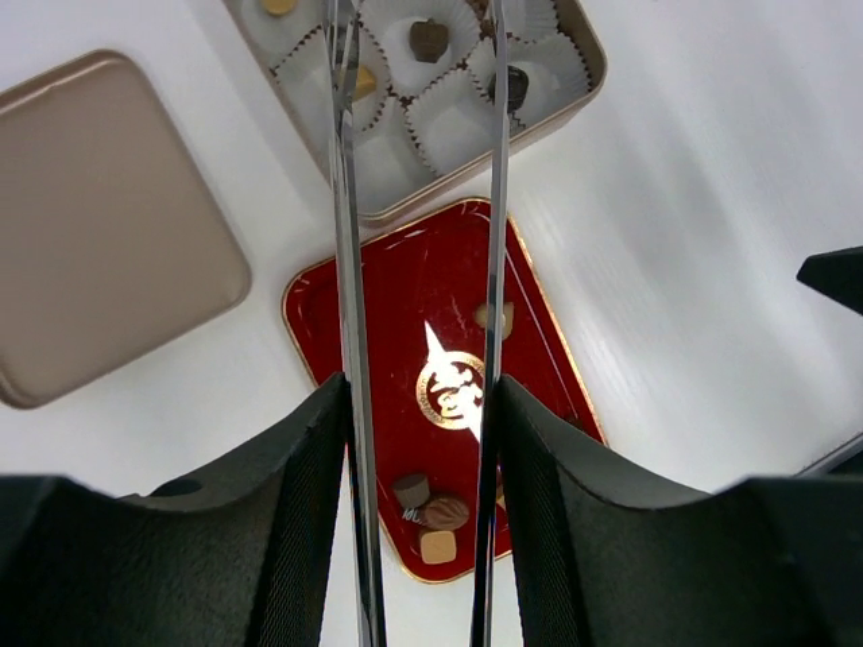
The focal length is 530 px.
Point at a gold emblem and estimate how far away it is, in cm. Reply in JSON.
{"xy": [451, 378], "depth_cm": 37.7}
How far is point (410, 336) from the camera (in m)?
0.37
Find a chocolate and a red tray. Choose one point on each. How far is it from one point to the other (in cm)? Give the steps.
Chocolate: at (429, 37), depth ≈ 34.3 cm
Red tray: at (424, 270), depth ≈ 37.0 cm
Offset across the image ≈ 15.0 cm
Depth offset = 37.0 - 34.3 = 2.7 cm
Distance = √(offset across the image² + depth offset²) = √(15.0² + 2.7²) = 15.2 cm
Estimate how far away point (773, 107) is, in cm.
38.4
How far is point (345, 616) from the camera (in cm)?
38.5
